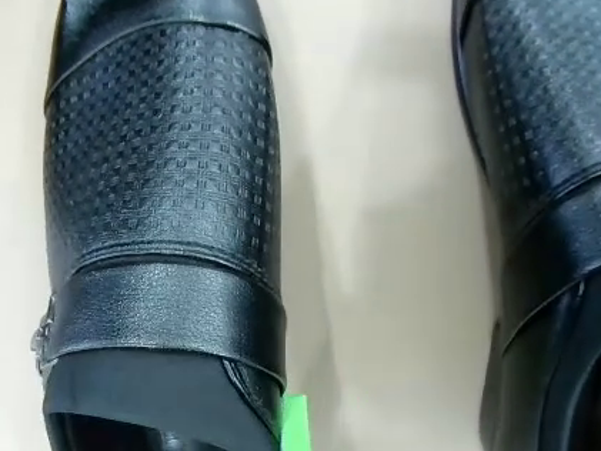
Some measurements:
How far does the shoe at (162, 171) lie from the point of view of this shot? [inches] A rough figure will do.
5

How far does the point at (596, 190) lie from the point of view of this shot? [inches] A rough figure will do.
5

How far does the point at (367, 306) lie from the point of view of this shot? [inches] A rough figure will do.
8

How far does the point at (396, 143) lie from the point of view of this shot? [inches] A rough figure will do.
8

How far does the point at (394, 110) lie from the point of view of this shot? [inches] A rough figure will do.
8

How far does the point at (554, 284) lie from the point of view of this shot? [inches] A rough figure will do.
5

